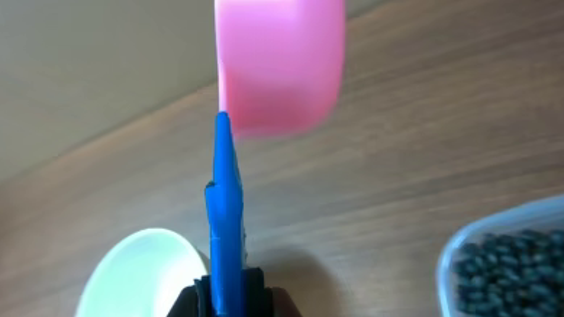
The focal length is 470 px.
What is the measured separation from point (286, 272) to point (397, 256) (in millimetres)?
110

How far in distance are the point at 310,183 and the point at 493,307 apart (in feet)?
0.732

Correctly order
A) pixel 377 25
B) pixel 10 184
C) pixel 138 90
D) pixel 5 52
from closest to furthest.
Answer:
pixel 377 25, pixel 5 52, pixel 138 90, pixel 10 184

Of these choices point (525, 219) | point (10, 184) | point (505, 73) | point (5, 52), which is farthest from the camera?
point (10, 184)

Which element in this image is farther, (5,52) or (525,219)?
(5,52)

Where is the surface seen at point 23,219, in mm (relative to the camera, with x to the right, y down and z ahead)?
(-441, 104, 767)

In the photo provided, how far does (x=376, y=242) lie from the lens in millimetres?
430

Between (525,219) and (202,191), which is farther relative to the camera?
(202,191)

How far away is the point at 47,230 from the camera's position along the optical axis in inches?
28.15

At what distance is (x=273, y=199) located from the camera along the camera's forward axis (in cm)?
50.7

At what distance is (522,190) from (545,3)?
17.6 cm

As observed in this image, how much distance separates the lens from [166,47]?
577 mm

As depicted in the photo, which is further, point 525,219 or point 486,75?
point 486,75

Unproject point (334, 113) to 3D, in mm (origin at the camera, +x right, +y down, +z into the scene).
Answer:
(54, -49, 509)

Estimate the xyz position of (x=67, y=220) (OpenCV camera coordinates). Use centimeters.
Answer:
(-32.8, 9.5, 69.4)

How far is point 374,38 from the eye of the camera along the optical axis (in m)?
0.518

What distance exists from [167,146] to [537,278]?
0.465 m

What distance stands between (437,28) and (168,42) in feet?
1.017

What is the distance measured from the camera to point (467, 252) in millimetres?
318

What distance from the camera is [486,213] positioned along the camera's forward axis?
39.1 cm

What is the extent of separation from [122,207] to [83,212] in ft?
0.296

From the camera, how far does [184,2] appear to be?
51.6 centimetres

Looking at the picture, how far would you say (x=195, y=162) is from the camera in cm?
59.3
